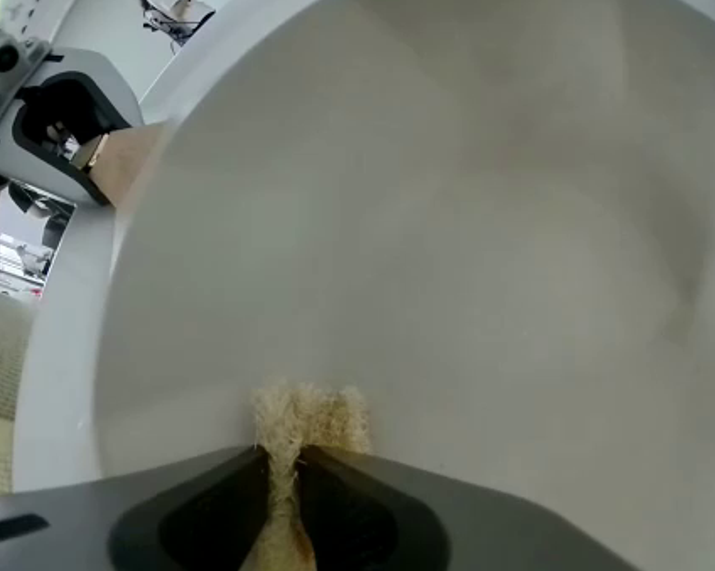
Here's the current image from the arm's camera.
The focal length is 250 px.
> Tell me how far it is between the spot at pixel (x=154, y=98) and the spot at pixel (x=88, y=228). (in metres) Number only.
0.207
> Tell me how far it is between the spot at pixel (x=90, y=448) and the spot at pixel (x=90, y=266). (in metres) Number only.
0.098
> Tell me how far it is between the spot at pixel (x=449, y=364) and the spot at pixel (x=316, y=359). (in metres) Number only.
0.059
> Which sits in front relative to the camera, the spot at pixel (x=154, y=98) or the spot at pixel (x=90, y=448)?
spot at pixel (x=90, y=448)
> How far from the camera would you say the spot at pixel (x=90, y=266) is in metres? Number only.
0.093
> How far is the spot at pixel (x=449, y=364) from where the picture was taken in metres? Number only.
0.108
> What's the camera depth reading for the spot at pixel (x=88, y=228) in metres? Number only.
0.104
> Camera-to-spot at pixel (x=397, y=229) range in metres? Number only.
0.125
